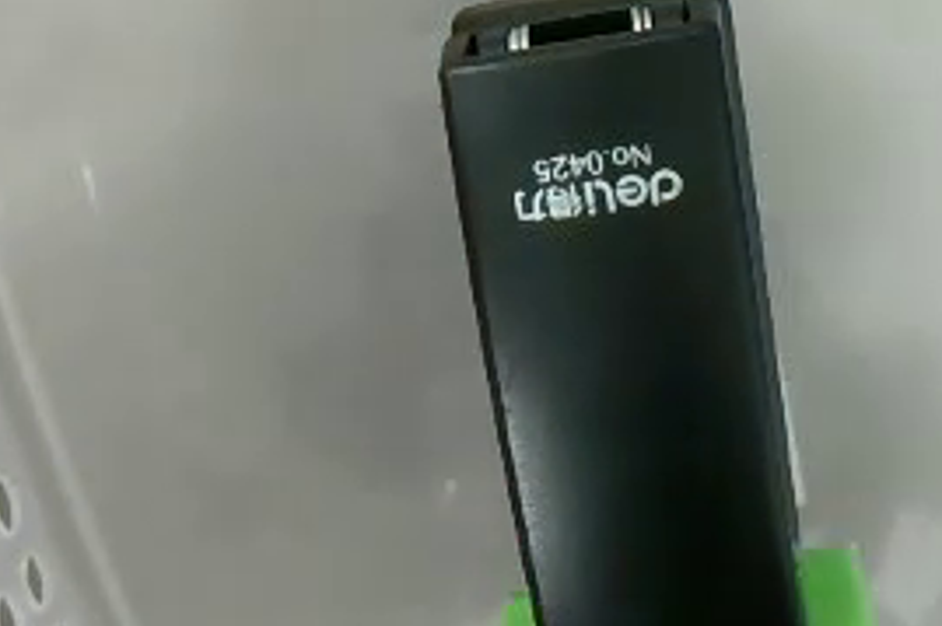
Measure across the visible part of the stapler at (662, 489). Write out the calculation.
Physical span ≈ 2.7 cm
Endpoints: (514, 509), (788, 472)
Apparent span = √((788 − 514)² + (509 − 472)²) = 276 px
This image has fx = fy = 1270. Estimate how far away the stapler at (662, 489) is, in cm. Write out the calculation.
Depth = focal length × physical span / apparent span = 1270 × 2.7 / 276 = 12.4 cm
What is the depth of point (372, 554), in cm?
18.1
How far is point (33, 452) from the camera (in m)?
0.167
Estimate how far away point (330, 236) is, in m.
0.167
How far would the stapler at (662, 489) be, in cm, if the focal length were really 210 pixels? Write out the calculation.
Depth = focal length × physical span / apparent span = 210 × 2.7 / 276 = 2.1 cm
